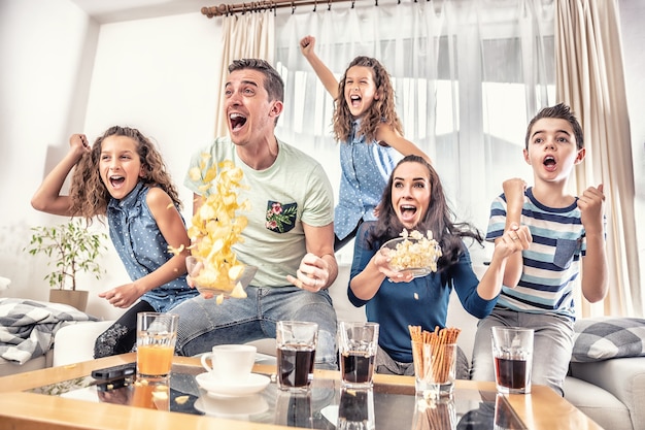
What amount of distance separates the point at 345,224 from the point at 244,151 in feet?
2.02

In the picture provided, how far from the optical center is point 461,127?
2.68m

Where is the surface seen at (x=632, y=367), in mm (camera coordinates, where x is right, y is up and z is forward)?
(954, -470, 1587)

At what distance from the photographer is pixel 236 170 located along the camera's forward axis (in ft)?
4.11

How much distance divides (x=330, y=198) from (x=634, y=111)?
1613 millimetres

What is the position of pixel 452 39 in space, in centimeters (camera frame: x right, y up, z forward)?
(70, 94, 276)

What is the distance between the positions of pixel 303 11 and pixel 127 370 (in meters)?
2.48

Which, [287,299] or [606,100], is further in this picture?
[606,100]

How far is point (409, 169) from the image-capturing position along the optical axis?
2318 mm

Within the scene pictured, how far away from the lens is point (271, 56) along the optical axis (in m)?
2.99

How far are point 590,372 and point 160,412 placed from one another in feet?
5.32

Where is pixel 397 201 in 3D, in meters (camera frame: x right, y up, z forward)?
(0.32, 0.06, 2.22)

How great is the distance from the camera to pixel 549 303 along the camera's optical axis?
74.9 inches

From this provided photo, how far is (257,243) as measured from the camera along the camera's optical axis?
2068 millimetres

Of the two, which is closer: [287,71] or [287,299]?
[287,299]

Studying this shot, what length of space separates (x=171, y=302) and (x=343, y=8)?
191 cm

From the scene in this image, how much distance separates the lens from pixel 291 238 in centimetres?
207

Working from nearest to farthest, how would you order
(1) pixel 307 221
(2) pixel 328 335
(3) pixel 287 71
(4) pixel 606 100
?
(2) pixel 328 335, (1) pixel 307 221, (4) pixel 606 100, (3) pixel 287 71

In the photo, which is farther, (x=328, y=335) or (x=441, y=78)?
(x=441, y=78)

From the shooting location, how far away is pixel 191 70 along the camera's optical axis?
10.4 ft

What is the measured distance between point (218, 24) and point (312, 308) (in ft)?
7.04

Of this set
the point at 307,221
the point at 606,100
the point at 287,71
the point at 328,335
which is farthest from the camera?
the point at 287,71

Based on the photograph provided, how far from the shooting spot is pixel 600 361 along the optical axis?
179 centimetres
